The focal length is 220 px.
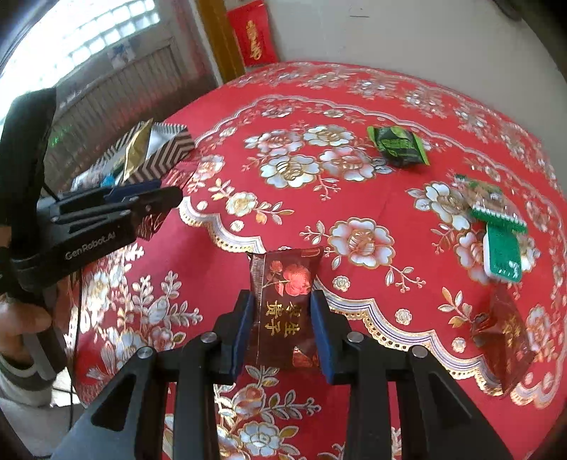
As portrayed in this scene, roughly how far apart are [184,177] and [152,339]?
14.1 cm

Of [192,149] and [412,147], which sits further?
[192,149]

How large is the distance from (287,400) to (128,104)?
76.5cm

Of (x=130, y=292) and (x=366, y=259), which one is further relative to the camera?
(x=130, y=292)

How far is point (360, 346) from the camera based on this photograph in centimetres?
7.0

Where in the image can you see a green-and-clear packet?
(495, 208)

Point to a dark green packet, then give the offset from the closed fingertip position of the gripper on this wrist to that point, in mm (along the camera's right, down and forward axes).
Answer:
[398,144], offset (116, -130, 51)

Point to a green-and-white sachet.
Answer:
(503, 258)

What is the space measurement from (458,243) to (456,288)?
0.041m

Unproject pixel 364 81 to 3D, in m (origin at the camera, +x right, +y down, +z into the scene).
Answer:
(0.171, -0.323, 0.338)

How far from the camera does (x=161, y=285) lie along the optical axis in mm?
167

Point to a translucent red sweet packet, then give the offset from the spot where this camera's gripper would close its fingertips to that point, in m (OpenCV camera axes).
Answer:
[285,308], offset (0.001, 0.001, -0.016)

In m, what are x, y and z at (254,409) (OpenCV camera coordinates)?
(-0.017, 0.107, 0.105)

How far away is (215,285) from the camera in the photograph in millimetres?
159

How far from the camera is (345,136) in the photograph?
0.232m

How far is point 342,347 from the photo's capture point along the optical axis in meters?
0.074

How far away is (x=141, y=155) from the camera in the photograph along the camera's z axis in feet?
0.880

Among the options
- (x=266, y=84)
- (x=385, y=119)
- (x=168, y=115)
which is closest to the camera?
(x=385, y=119)

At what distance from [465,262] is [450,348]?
7.0 centimetres

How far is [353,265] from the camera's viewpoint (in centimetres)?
14.7

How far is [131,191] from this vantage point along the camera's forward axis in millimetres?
155
